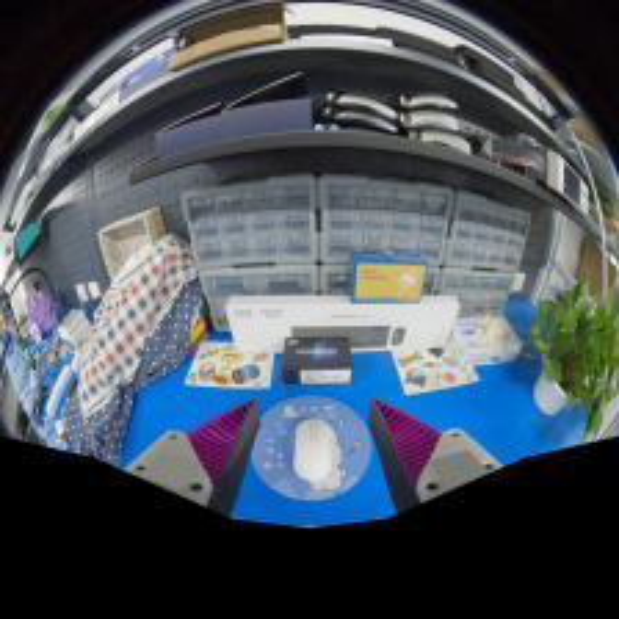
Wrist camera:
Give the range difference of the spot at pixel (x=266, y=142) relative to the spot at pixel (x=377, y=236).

-214 millimetres

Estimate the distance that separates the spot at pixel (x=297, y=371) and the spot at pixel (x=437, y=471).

416 millimetres

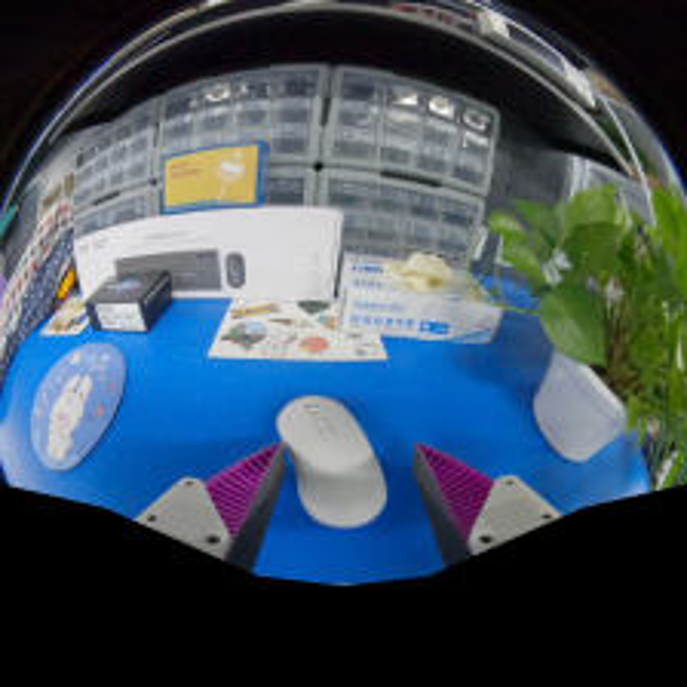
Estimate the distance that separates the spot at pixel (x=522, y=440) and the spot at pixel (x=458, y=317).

175 millimetres

